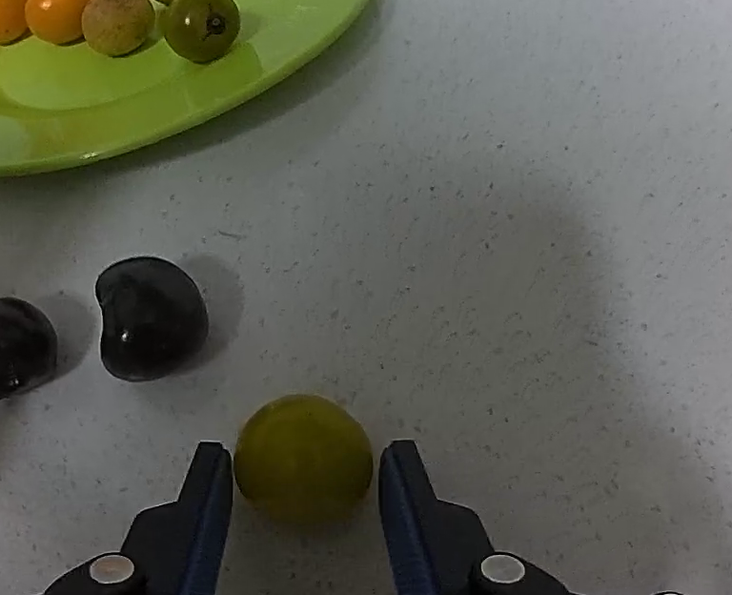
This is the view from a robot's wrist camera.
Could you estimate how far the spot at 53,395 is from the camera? ~14.1 centimetres
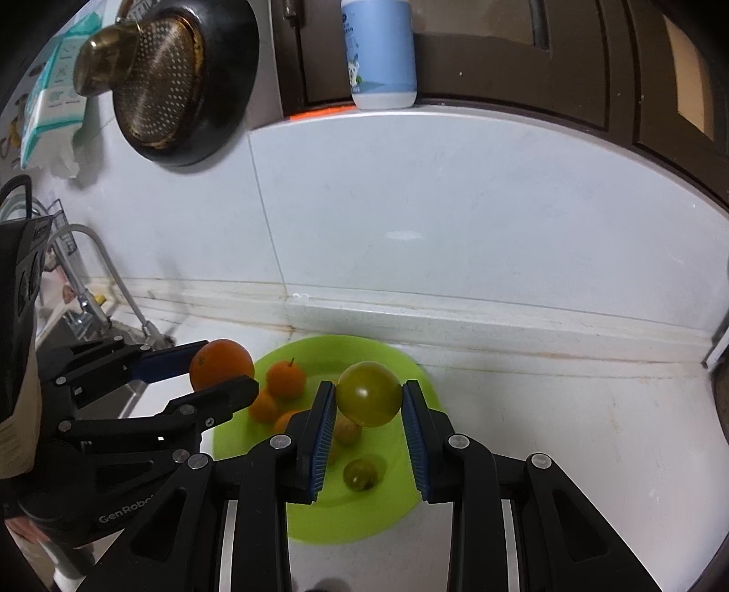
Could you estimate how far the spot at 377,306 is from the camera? ~31.1 centimetres
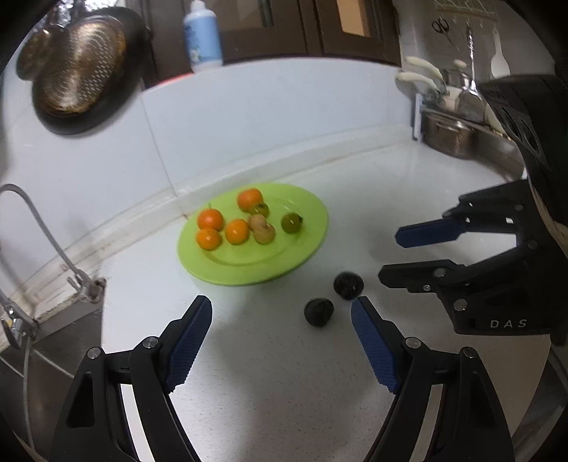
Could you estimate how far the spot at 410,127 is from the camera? ~54.3 centimetres
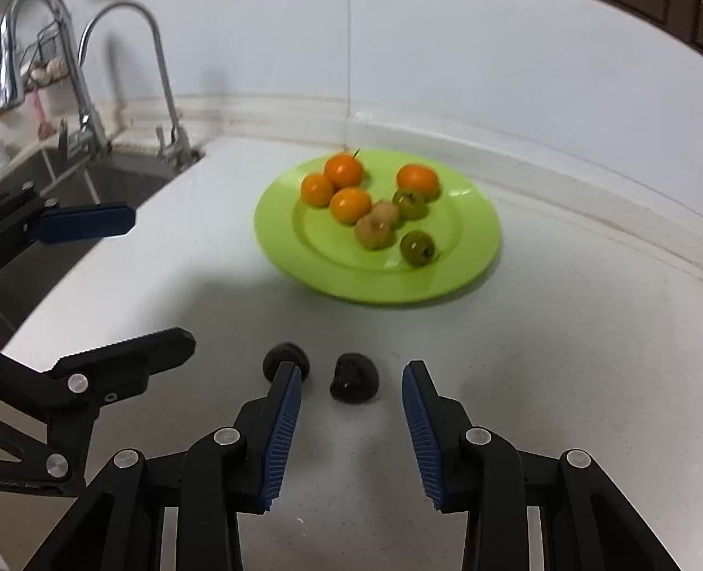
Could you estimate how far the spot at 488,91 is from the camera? ~30.7 centimetres
